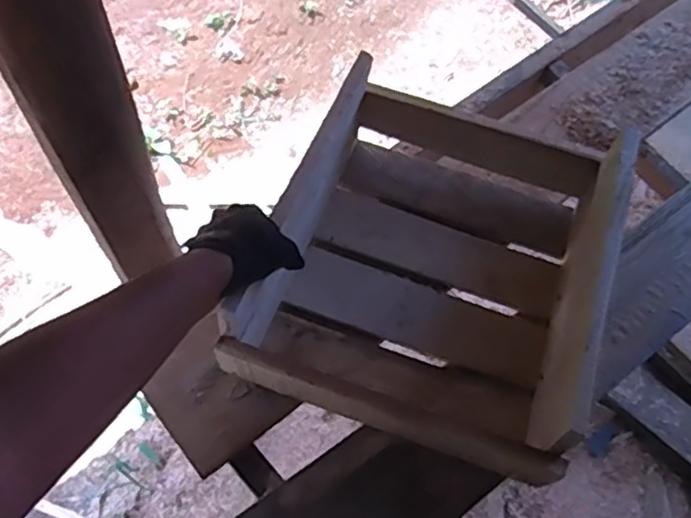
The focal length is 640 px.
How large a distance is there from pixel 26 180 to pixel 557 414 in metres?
2.182

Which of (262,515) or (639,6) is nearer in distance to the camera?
(262,515)

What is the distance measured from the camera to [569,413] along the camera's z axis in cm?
63.5

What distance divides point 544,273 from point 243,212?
45.9cm

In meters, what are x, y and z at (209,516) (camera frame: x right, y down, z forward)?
(-0.318, 0.605, 1.511)

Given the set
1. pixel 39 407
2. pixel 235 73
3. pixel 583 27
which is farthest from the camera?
pixel 235 73

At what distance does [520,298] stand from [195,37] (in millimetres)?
2242

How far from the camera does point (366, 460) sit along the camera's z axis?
753mm

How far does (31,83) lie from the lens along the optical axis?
536mm

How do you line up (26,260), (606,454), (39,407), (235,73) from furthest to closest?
1. (235,73)
2. (26,260)
3. (606,454)
4. (39,407)

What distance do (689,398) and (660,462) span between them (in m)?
0.164

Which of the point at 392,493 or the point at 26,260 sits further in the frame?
the point at 26,260

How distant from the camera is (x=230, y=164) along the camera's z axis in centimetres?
256.7

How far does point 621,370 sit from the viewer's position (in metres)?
0.852

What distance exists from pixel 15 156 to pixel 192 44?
824mm

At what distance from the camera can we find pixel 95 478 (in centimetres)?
168.2

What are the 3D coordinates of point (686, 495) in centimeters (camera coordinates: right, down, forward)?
(77.1, 53.4, 141.5)

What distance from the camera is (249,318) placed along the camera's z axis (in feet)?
2.415

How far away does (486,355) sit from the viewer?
850 mm

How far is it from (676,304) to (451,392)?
1.172 ft

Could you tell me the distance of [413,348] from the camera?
0.859 m

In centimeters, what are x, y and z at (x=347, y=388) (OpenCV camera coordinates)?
(0.3, 14.7, 72.3)

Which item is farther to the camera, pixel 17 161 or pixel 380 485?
pixel 17 161
